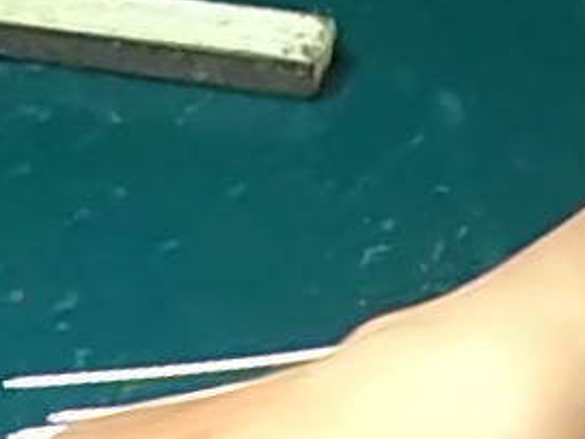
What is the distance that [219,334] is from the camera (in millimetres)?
355

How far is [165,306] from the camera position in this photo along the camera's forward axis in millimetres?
366

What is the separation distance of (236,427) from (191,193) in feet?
0.599

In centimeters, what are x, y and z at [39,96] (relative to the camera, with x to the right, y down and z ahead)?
(-8.8, -4.3, 44.7)

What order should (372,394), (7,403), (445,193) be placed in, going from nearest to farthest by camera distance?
1. (372,394)
2. (7,403)
3. (445,193)

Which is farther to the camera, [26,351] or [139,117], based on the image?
[139,117]

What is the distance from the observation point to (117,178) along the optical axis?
1.341 feet

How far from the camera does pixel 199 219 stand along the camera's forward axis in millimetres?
394

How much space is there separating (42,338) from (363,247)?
0.096 metres

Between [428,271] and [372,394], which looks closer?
[372,394]

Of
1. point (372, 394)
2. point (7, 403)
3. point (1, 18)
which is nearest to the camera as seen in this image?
point (372, 394)

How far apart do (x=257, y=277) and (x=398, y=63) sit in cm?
11.7

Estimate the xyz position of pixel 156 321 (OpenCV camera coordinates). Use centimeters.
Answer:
(-3.8, 2.9, 36.1)

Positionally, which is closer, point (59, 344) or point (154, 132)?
point (59, 344)

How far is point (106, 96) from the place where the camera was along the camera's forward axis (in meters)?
0.446

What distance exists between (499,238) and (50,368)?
0.452 ft

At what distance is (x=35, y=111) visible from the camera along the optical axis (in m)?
0.439

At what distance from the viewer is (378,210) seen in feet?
1.282

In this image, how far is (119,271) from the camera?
377 mm

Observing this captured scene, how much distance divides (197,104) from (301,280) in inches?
3.80

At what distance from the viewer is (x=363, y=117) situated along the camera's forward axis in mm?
428

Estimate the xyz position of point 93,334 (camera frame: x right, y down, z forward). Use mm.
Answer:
(-55, 32, 358)
